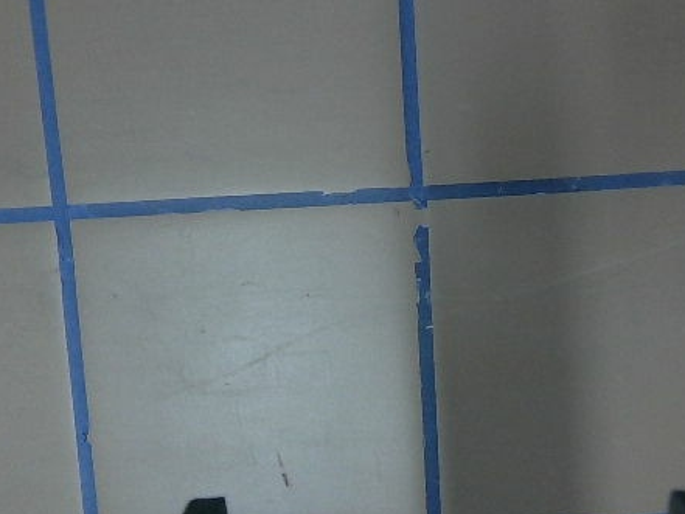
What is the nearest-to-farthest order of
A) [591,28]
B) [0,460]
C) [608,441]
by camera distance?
[591,28]
[608,441]
[0,460]

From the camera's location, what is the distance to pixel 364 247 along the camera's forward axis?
481 mm

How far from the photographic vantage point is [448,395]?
0.490 meters

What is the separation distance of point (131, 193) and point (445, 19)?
0.235 metres

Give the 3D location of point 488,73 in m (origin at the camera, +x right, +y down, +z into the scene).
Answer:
(0.094, -0.119, 0.460)

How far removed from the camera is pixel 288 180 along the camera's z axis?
478 millimetres

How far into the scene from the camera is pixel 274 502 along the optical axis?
0.508 metres

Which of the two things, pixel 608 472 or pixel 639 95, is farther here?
pixel 608 472

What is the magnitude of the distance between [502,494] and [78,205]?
34.9cm

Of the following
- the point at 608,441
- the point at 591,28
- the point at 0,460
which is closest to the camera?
the point at 591,28

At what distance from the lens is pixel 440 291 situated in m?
0.481

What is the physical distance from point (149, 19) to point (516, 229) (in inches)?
10.79

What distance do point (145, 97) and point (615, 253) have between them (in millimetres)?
326

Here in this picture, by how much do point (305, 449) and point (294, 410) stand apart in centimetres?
2.9

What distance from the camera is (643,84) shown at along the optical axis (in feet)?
1.489

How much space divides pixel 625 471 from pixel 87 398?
373mm

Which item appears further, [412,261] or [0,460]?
[0,460]

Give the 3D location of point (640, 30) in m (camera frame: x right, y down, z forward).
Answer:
(0.191, -0.146, 0.450)

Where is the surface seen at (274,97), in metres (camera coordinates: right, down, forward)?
(-0.044, -0.104, 0.472)

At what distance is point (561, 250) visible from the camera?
471 millimetres

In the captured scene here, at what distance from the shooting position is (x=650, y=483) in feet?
1.600

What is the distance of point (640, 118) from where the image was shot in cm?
45.7
